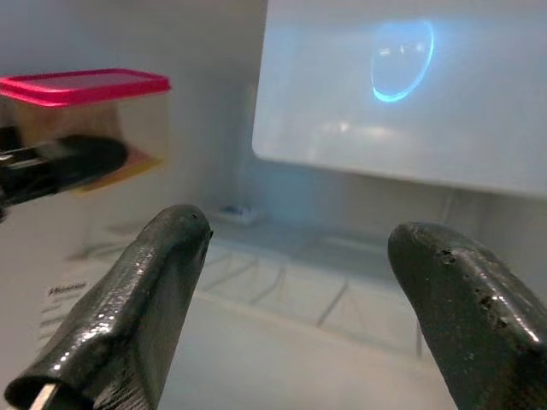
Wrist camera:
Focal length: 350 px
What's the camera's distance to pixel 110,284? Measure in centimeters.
Depth: 6.4 centimeters.

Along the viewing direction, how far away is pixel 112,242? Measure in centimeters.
About 32.2 centimeters.

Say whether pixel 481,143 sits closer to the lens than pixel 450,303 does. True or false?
false

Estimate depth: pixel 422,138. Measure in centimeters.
18.8 centimeters.

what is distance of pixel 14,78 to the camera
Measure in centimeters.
Close to 22.0 centimeters.

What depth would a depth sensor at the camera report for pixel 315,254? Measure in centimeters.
Maybe 37.1 centimeters.

